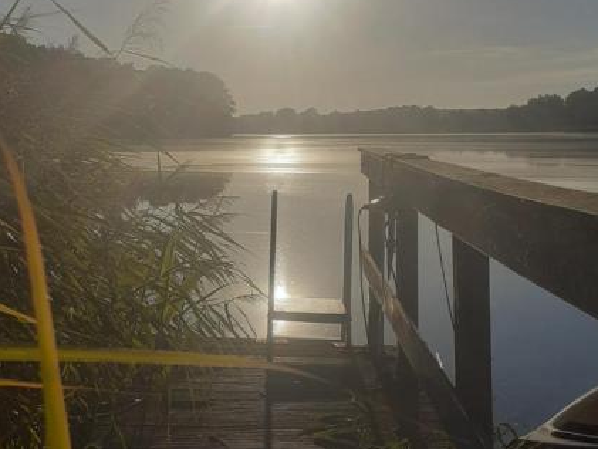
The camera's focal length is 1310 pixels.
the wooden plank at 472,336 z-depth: 3.74 m
